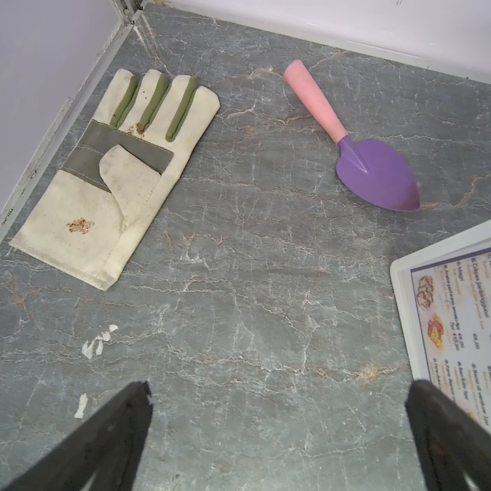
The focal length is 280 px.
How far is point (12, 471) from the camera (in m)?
0.25
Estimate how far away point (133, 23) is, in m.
0.40
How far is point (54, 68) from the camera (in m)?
0.38
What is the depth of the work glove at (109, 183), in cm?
31.5
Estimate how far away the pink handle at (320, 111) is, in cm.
31.4
